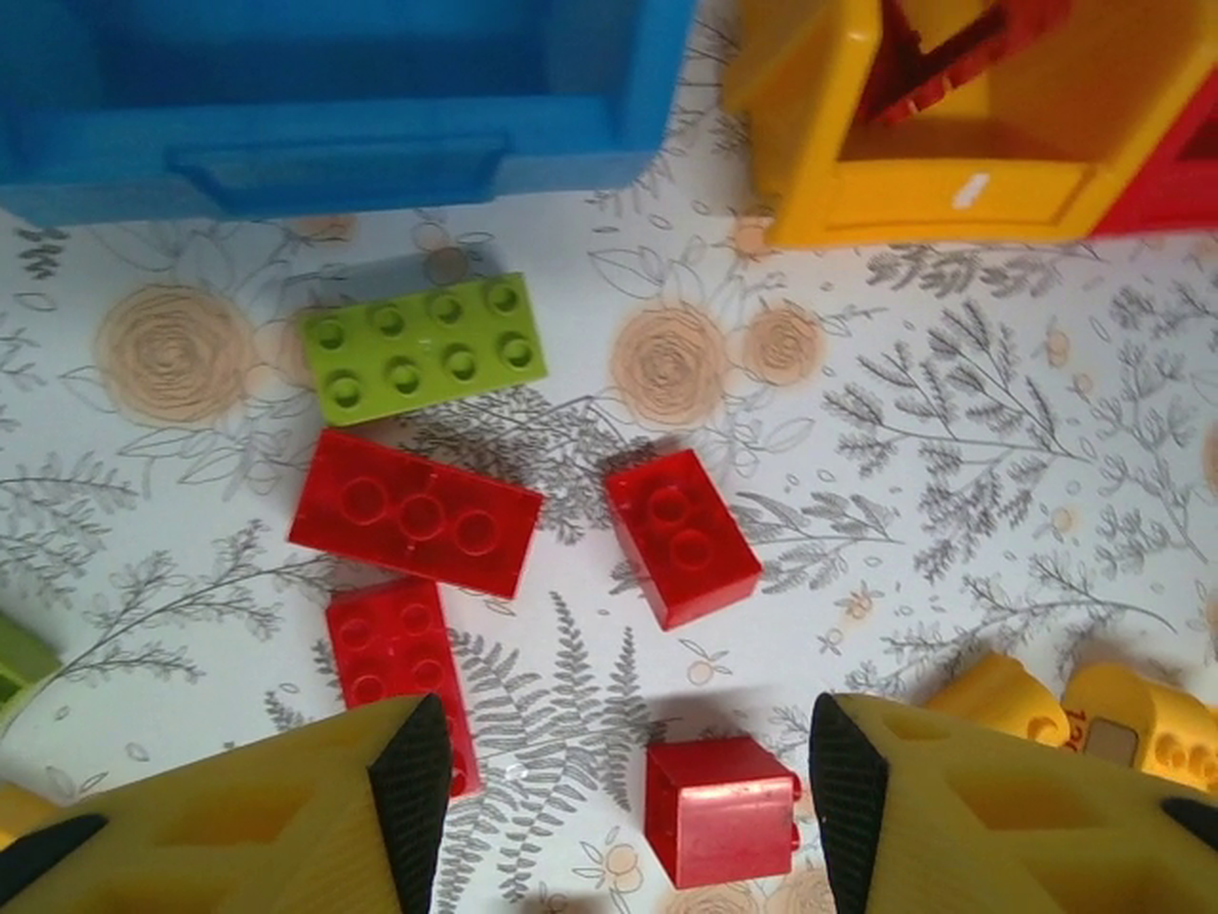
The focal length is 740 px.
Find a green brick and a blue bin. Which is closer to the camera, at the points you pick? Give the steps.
Green brick: pixel (404, 353), depth ~ 20.6 cm
Blue bin: pixel (225, 134), depth ~ 16.0 cm
Comparison: 16.0 < 20.6
Closer to the camera: blue bin
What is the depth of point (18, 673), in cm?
18.2
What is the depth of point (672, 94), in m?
0.17
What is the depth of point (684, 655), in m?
0.25
